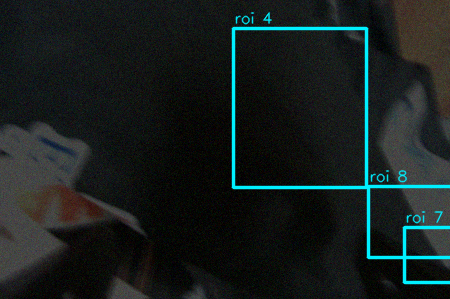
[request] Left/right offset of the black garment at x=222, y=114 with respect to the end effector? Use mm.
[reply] left: 5
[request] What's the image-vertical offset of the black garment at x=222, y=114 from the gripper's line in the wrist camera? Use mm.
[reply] up: 36
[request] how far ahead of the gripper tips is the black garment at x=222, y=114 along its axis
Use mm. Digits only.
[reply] 27
